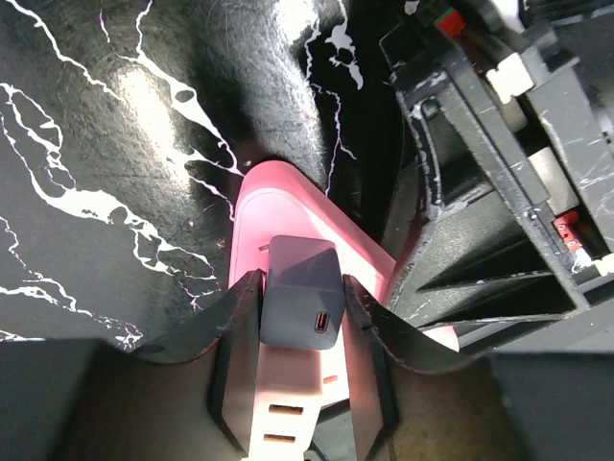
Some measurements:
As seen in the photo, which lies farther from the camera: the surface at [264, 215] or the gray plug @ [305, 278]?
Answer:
surface at [264, 215]
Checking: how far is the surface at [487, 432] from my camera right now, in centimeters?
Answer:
3.9
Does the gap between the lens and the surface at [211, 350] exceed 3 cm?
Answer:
yep
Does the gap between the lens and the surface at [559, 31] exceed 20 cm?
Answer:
nope
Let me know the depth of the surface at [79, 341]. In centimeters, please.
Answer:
3.5
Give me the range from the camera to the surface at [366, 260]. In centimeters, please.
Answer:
15.9
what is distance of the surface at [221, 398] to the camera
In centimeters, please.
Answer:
7.4
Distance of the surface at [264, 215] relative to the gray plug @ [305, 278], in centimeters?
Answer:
3.4
